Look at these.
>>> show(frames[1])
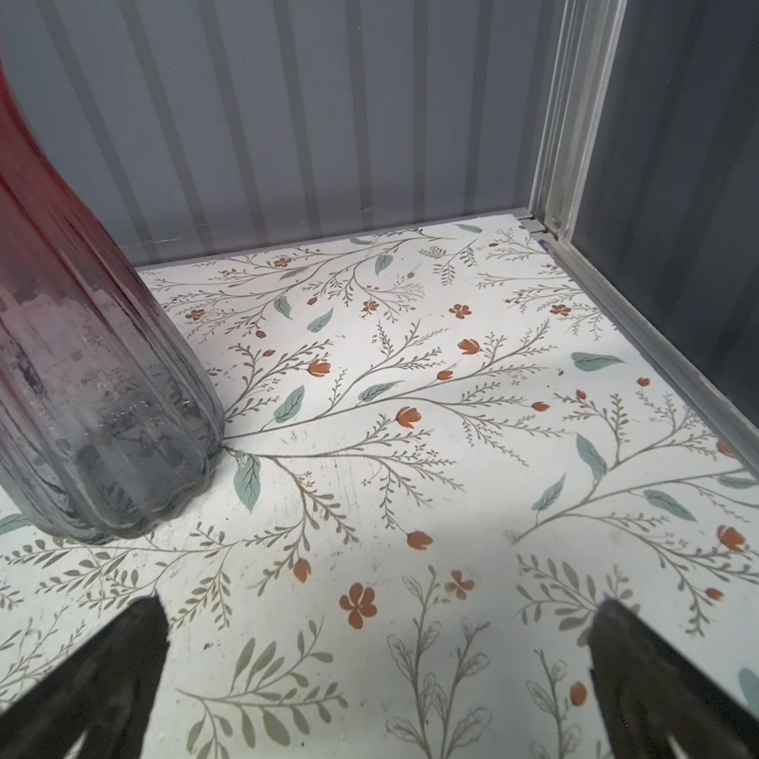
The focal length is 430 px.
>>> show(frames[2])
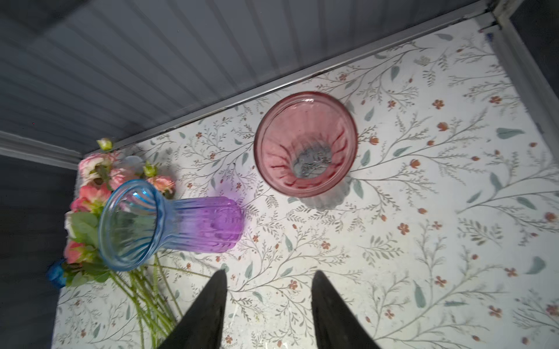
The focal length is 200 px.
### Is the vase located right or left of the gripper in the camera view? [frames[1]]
left

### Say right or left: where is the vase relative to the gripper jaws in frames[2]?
left

